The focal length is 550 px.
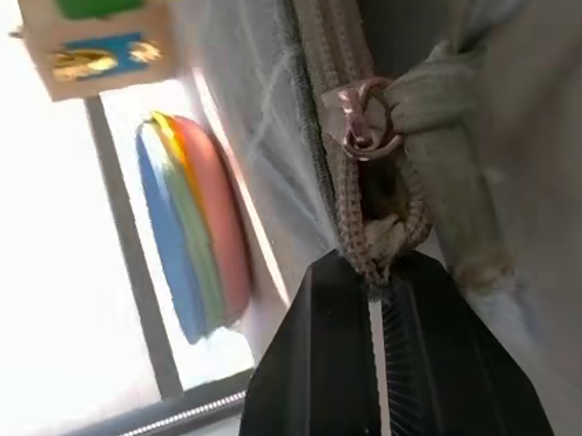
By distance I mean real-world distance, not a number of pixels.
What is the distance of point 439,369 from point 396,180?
0.029 metres

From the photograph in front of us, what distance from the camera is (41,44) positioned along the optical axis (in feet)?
1.724

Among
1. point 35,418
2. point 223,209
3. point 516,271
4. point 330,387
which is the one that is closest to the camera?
point 330,387

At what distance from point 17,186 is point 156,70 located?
1.190 ft

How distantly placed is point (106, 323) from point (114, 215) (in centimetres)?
16.6

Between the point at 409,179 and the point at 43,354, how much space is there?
0.855 metres

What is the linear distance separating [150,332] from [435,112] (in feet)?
2.669

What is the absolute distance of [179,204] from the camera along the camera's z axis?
1.373 ft

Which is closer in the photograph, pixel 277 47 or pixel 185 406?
pixel 277 47

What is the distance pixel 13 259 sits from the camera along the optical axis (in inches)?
32.65

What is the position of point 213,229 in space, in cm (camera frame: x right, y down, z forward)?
(-5.9, 0.9, 42.5)

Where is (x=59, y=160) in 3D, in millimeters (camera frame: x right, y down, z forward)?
(-360, -90, 864)

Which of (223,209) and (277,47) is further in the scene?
(223,209)

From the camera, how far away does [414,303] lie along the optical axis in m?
0.073

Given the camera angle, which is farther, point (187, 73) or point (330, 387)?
point (187, 73)

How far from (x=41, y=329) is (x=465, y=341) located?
0.861 metres

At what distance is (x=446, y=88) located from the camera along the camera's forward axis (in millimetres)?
78

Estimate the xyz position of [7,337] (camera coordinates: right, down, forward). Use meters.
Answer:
(-0.418, 0.178, 0.815)

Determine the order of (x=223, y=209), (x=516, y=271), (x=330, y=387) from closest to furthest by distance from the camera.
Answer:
(x=330, y=387)
(x=516, y=271)
(x=223, y=209)

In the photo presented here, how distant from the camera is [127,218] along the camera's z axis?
0.857m

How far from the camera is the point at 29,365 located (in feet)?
2.663

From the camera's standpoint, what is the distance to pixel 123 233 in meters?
0.848

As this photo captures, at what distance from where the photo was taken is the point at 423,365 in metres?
0.065
